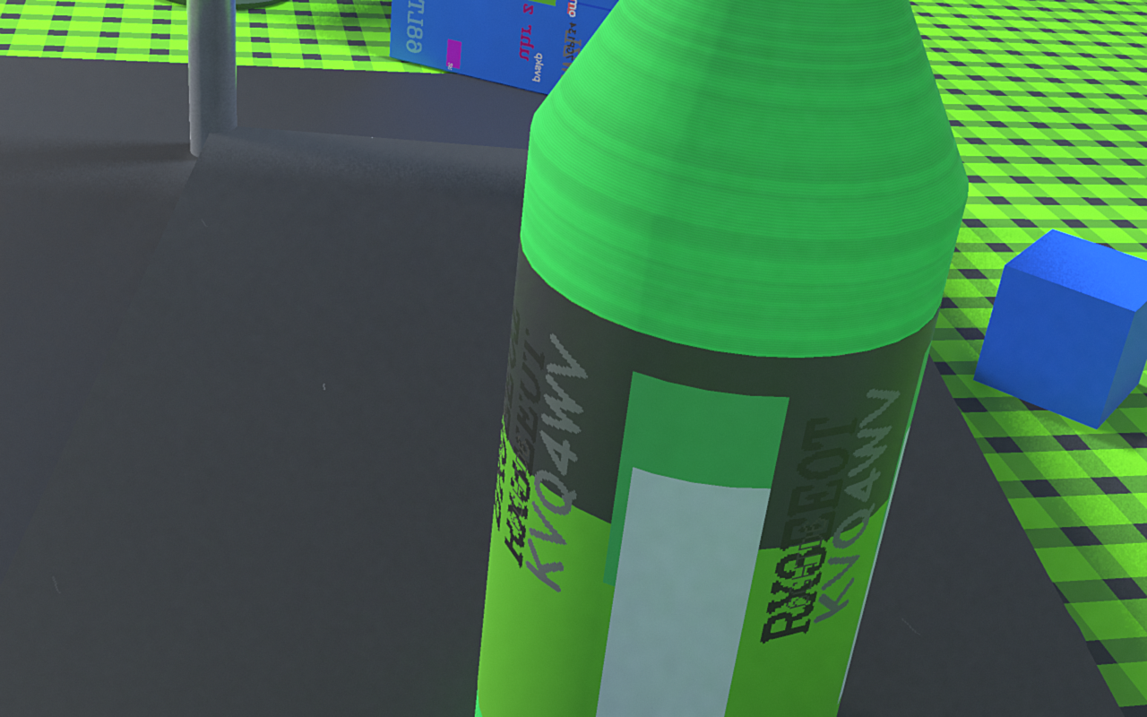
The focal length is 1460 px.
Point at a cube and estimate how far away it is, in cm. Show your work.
Position in the image: (1068, 328)
Endpoints: (1043, 408), (1098, 245)
Size in the image = √((1098 − 1043)² + (408 − 245)²) = 172 px
Real size ≈ 5.5 cm
Depth = focal length × real size ÷ size in the image = 1460 × 5.5 ÷ 172 = 46.7 cm
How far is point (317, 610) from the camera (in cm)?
31.1
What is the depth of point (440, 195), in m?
0.510
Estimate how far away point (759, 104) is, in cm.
19.4
